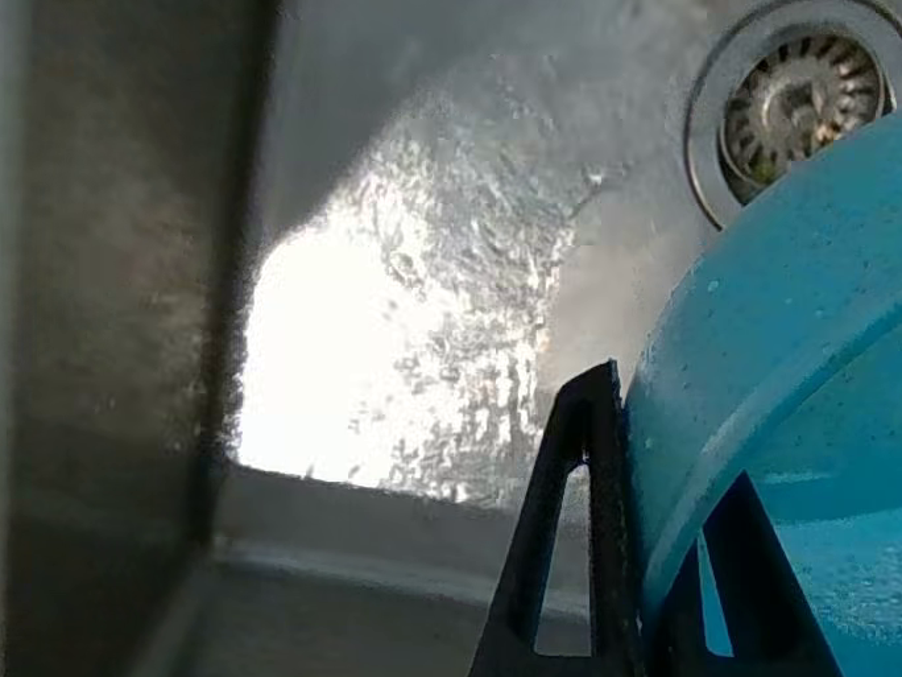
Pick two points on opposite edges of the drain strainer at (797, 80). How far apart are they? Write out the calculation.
True size ≈ 10.5 cm
Endpoints: (686, 152), (893, 20)
Apparent size = √((893 - 686)² + (152 - 20)²) = 246 px
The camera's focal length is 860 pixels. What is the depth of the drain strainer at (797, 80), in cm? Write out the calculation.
Depth = focal length · true size / apparent size = 860 · 10.5 / 246 = 36.7 cm
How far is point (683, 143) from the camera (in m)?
0.382
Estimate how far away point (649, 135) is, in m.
0.379
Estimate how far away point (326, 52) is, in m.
0.348
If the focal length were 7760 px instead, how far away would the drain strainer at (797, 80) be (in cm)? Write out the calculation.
Depth = focal length · true size / apparent size = 7760 · 10.5 / 246 = 331.2 cm
